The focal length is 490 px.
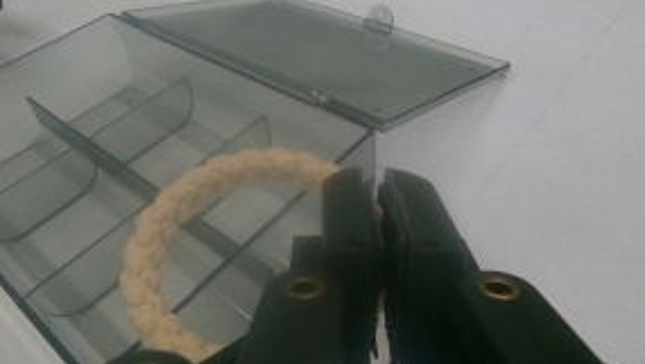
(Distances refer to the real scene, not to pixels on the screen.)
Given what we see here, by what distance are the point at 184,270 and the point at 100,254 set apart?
4.1 cm

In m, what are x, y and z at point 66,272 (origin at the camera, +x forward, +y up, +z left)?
(0.206, -0.038, 0.106)

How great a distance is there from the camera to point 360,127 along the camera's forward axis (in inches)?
7.37

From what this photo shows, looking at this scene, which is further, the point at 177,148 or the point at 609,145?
the point at 177,148

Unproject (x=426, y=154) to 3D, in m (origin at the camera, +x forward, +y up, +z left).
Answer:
(0.233, 0.013, -0.050)

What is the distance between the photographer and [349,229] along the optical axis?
0.271 feet

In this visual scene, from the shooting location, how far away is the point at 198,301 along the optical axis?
0.617ft

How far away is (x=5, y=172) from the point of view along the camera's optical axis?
0.836ft

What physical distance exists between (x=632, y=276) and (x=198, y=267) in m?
0.17

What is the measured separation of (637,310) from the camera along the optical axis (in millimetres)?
168

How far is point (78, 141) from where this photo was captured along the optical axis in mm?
264

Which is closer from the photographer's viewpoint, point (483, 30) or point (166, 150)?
point (166, 150)

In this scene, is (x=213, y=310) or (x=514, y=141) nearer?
(x=213, y=310)

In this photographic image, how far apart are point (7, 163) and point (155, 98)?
0.08 meters

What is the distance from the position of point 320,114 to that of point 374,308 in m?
0.12

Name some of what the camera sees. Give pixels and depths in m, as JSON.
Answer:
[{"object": "open box", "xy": [1, 152], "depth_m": 0.268}]

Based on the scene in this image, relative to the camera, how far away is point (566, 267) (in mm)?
183

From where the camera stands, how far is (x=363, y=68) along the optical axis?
0.945 feet
